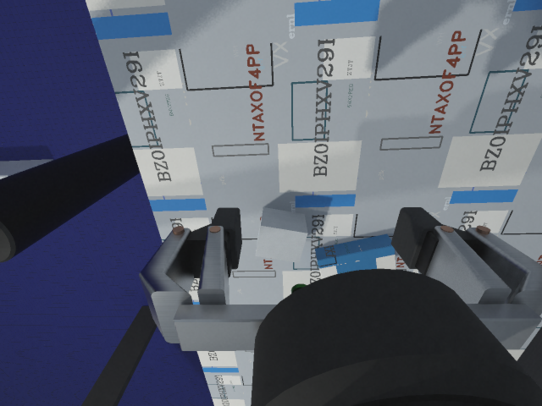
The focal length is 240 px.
> Which object, the spot at pixel (77, 210) or the spot at pixel (523, 112), has more distance to the camera? Answer in a sentence.
Of the spot at pixel (77, 210) and the spot at pixel (523, 112), the more remote from the camera is the spot at pixel (77, 210).
> From where this photo was taken, how far away is the box at pixel (356, 255)? A rough figure will do. Answer in a sentence.
Along the camera's viewing axis, the box at pixel (356, 255) is 27 centimetres out.
> For this image, determine the depth of the spot at pixel (224, 90). A rough figure will do. Answer in a sentence.
The camera sees the spot at pixel (224, 90) at a depth of 21 centimetres.
